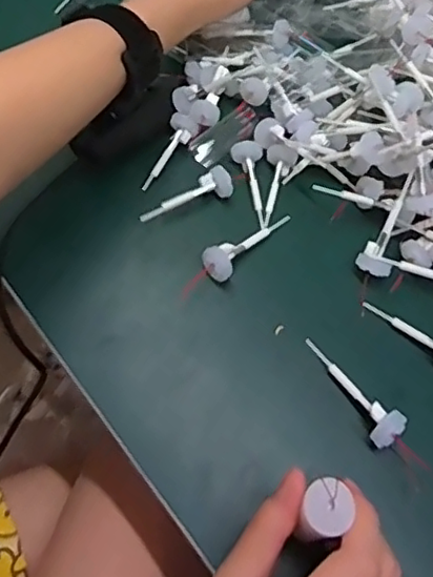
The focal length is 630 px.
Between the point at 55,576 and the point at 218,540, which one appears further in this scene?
the point at 55,576

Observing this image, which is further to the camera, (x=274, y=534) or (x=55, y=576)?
(x=55, y=576)

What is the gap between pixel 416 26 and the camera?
40.1cm

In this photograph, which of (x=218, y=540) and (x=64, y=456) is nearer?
(x=218, y=540)

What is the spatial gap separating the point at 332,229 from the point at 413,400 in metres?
0.111

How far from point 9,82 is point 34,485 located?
1.109 feet

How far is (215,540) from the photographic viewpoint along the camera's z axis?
33.6cm

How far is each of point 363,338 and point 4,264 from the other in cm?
21.6

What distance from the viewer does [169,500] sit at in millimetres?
346

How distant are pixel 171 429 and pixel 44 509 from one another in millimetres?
197

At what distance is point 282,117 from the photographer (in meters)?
0.422

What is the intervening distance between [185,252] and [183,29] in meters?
0.149

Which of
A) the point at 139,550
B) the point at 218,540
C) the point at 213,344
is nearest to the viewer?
the point at 218,540

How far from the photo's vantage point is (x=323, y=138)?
15.87 inches

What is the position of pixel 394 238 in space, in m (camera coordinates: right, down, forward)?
(0.113, -0.035, 0.402)

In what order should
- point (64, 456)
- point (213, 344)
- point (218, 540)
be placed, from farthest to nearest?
1. point (64, 456)
2. point (213, 344)
3. point (218, 540)

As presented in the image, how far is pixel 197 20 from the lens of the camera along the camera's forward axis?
0.404 metres

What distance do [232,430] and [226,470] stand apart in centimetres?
2.0

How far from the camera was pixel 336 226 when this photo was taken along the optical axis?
0.410 meters

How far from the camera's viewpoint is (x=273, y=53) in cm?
44.5

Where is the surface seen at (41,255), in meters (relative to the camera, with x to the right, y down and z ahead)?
(-0.107, -0.022, 0.387)

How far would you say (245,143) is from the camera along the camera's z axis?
1.375 ft

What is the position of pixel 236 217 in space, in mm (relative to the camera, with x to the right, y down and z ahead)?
(13, -49, 411)
